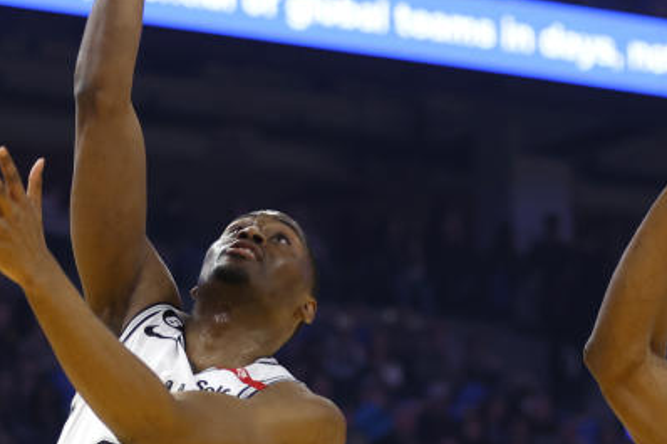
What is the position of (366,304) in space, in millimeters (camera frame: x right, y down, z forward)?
(240, 604, 29508)

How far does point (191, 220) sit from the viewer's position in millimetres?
32664

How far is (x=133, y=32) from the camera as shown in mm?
6790

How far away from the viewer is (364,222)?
114ft

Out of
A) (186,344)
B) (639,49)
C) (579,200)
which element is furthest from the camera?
(579,200)

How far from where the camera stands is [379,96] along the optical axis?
35.1 m

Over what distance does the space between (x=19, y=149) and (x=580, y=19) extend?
18.6 ft

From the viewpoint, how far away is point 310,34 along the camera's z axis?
2810cm

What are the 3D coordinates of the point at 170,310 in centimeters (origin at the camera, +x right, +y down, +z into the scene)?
(-28, 15, 685)

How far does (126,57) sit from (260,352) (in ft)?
1.80

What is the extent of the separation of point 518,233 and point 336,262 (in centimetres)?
409

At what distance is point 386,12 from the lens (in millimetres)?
28509

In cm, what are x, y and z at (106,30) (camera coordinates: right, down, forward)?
(-38, -32, 677)

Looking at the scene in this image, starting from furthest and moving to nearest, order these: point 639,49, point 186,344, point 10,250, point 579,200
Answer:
point 579,200 > point 639,49 > point 186,344 > point 10,250

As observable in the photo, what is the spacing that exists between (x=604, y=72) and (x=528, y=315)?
204 cm

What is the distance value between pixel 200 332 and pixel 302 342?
19.6 metres

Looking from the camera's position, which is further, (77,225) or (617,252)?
(617,252)

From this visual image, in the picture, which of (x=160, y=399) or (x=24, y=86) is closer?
(x=160, y=399)

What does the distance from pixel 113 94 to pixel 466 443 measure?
1871cm

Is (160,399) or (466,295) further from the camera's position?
(466,295)

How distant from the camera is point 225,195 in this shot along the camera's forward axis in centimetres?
3495

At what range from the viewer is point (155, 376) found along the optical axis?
5.66 metres

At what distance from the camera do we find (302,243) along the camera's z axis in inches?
270
